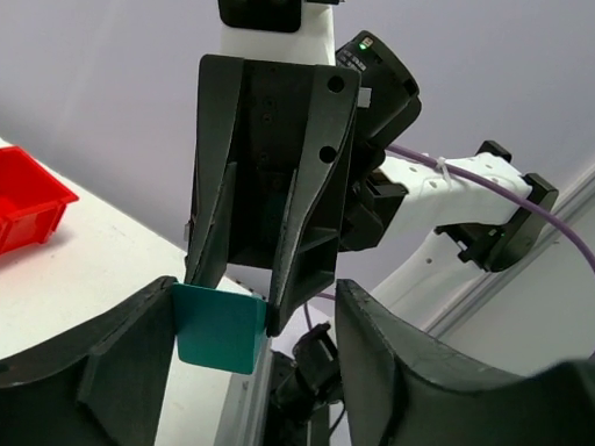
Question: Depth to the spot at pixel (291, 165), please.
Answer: Seen from the camera, the spot at pixel (291, 165) lies at a depth of 8.8 inches.

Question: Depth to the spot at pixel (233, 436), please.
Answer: Seen from the camera, the spot at pixel (233, 436) lies at a depth of 21.7 inches.

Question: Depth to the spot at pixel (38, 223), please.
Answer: Seen from the camera, the spot at pixel (38, 223) lies at a depth of 22.4 inches.

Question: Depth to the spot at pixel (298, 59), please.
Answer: Seen from the camera, the spot at pixel (298, 59) lies at a depth of 9.0 inches.

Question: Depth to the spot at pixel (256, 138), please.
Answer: Seen from the camera, the spot at pixel (256, 138) lies at a depth of 8.8 inches.

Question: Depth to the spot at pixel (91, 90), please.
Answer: Seen from the camera, the spot at pixel (91, 90) lies at a depth of 29.9 inches.

